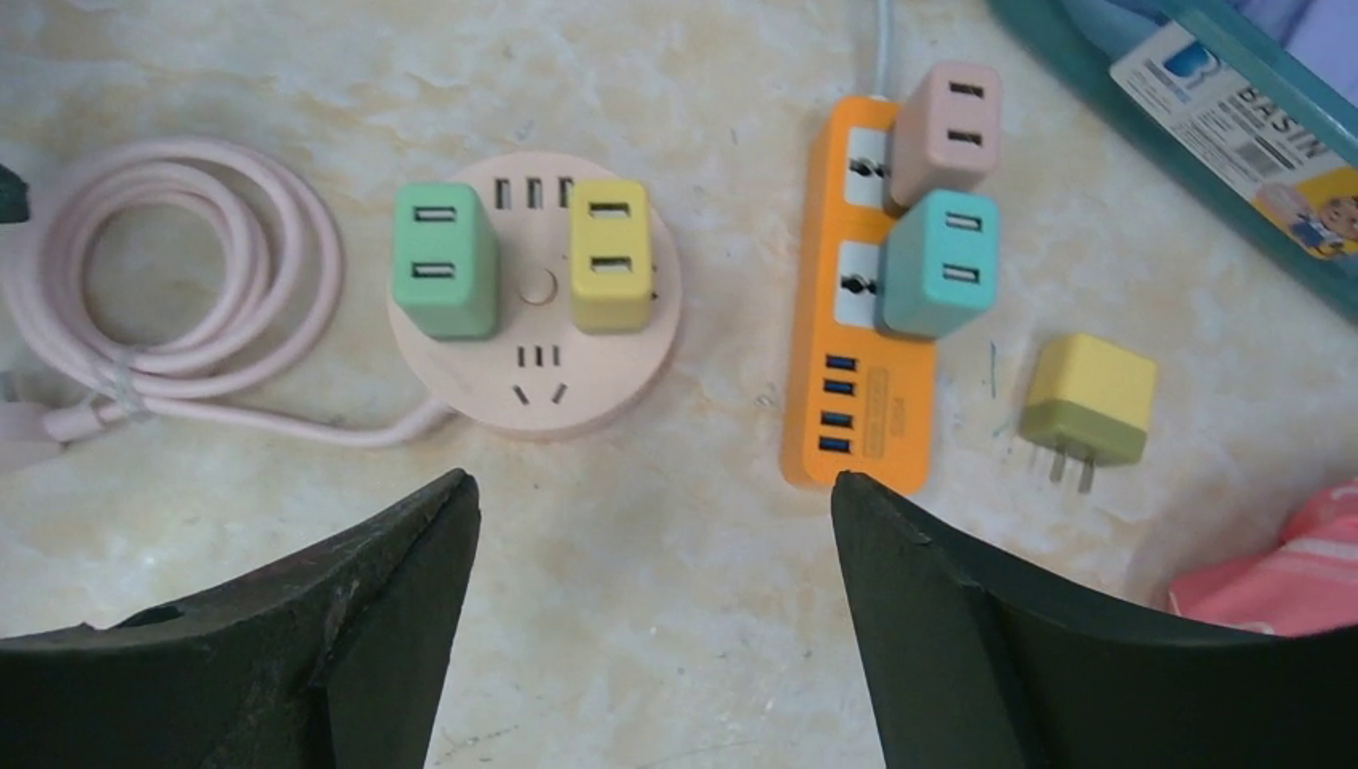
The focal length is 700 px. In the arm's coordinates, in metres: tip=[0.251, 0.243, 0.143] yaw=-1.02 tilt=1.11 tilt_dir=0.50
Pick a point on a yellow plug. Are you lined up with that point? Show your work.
Yellow plug: pixel (610, 207)
Spot straight below the gripper: (634, 516)
Gap right in the image: about -0.012 m
Gap up in the image: about 0.091 m
Image right, in the arm's axes = (cos(yaw), sin(yaw)) = (cos(-1.02), sin(-1.02)) = (0.523, -0.852)
Image up, in the arm's axes = (-sin(yaw), cos(yaw)) = (0.852, 0.523)
Move = gap right * image right + gap up * image up = -0.012 * (0.523, -0.852) + 0.091 * (0.852, 0.523) = (0.071, 0.058) m
Goal = tip + move = (0.251, 0.243) + (0.071, 0.058) = (0.322, 0.301) m
Length of the move = sqrt(0.071^2 + 0.058^2) = 0.092 m
Lined up (within 0.02 m)? 0.092 >= 0.02, so no
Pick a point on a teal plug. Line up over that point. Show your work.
Teal plug: pixel (940, 252)
Spot straight below the gripper: (634, 516)
Gap right in the image: about 0.094 m
Gap up in the image: about 0.080 m
Image right, in the arm's axes = (cos(yaw), sin(yaw)) = (cos(-1.02), sin(-1.02)) = (0.523, -0.852)
Image up, in the arm's axes = (-sin(yaw), cos(yaw)) = (0.852, 0.523)
Move = gap right * image right + gap up * image up = 0.094 * (0.523, -0.852) + 0.080 * (0.852, 0.523) = (0.117, -0.038) m
Goal = tip + move = (0.251, 0.243) + (0.117, -0.038) = (0.368, 0.205) m
Length of the move = sqrt(0.117^2 + (-0.038)^2) = 0.123 m
Lined up before the move (within 0.02 m)? 0.123 >= 0.02, so no
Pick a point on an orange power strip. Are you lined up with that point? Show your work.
Orange power strip: pixel (860, 372)
Spot straight below the gripper: (634, 516)
Gap right in the image: about 0.082 m
Gap up in the image: about 0.052 m
Image right, in the arm's axes = (cos(yaw), sin(yaw)) = (cos(-1.02), sin(-1.02)) = (0.523, -0.852)
Image up, in the arm's axes = (-sin(yaw), cos(yaw)) = (0.852, 0.523)
Move = gap right * image right + gap up * image up = 0.082 * (0.523, -0.852) + 0.052 * (0.852, 0.523) = (0.087, -0.043) m
Goal = tip + move = (0.251, 0.243) + (0.087, -0.043) = (0.338, 0.200) m
Length of the move = sqrt(0.087^2 + (-0.043)^2) = 0.097 m
Lined up (within 0.02 m)? 0.097 >= 0.02, so no
